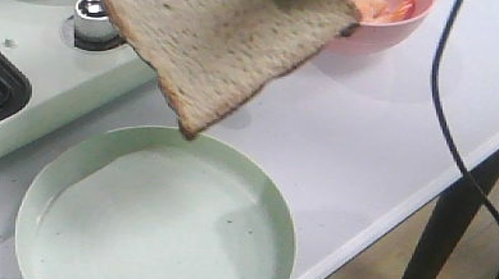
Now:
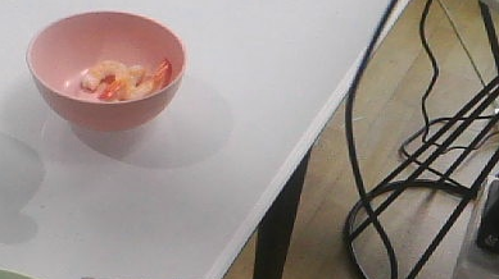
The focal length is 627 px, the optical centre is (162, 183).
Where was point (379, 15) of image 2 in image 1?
out of view
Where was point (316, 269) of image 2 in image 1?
[477, 276]
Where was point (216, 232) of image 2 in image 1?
[419, 168]
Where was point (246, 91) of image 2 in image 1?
[484, 49]
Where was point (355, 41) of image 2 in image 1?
out of view
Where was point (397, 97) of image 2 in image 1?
out of view
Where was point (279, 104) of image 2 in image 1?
out of view
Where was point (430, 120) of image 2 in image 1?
out of view
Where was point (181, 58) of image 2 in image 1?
out of view
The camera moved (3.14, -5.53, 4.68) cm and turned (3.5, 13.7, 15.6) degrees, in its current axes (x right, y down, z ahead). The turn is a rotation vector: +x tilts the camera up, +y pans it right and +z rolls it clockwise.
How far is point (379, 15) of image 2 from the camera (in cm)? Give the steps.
Same point in image 1: out of view, so can't triangulate
Estimated depth ≈ 71.1 cm
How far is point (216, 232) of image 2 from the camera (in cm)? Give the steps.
Same point in image 1: (419, 168)
Lens distortion: small
Without the rotation = (419, 168) rotated by (-3.5, -13.7, -15.6) degrees = (251, 161)
Shift in y = 161 − 232 = -71 px
Pixels from centre = 161 − 183 = -22 px
Depth = (focal length × move down − pixels from centre × move ahead) / shift = (627 × (-5.53) − (-22) × 4.68) / (-71) = (-3467.31 − (-102.96)) / (-71) = -3364.35 / (-71) = 47.4 cm
